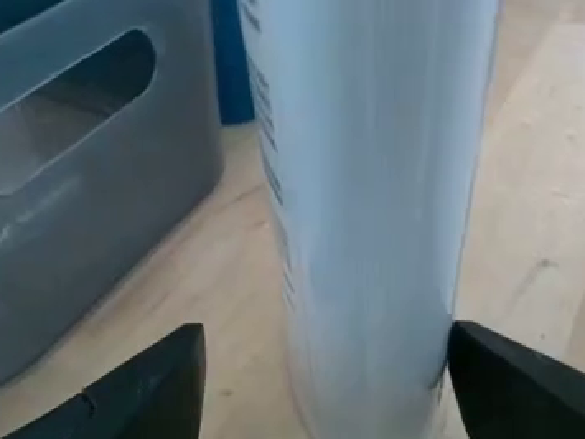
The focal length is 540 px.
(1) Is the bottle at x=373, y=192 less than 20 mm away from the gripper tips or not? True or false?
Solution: False
